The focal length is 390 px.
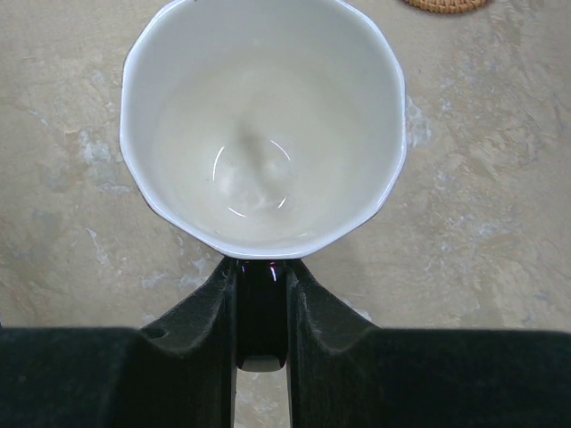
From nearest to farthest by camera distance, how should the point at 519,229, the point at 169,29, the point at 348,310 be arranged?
the point at 348,310 → the point at 169,29 → the point at 519,229

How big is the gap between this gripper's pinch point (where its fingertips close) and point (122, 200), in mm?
126

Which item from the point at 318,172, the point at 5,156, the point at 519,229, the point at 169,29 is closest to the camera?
the point at 169,29

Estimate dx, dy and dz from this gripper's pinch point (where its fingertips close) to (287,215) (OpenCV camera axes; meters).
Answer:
(0.010, -0.017, 0.000)

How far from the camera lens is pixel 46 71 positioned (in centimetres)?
23.4

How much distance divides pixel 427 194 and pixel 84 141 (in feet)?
0.712

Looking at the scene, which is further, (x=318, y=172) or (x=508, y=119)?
(x=508, y=119)

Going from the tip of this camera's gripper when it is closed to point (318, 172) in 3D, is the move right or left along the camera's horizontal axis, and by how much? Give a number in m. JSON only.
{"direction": "right", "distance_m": 0.021}

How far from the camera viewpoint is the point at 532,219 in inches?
9.96

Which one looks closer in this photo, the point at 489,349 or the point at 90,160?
the point at 489,349

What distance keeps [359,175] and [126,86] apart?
2.96 inches

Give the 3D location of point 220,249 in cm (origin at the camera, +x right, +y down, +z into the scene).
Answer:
(-1.7, 0.9, 10.3)

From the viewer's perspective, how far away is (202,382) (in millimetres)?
62

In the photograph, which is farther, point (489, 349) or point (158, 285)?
point (158, 285)

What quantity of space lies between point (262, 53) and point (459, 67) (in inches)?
6.96

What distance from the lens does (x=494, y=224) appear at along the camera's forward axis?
25.1 centimetres

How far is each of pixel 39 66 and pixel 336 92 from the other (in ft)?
0.675

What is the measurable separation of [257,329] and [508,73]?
0.243 metres

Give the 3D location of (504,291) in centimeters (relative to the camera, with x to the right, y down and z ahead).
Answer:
(13.7, 4.9, 24.8)

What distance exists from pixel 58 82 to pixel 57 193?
2.76 inches

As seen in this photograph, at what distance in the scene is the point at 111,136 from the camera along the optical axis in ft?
0.771

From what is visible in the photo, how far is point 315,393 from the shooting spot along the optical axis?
63 millimetres

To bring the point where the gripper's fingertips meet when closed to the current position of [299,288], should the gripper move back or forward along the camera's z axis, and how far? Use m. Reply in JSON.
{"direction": "back", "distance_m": 0.044}

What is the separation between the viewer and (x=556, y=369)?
3.3cm

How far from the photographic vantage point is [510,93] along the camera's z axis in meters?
0.258

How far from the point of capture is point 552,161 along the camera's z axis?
10.10 inches

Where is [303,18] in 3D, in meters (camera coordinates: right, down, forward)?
(0.005, -0.060, 0.120)
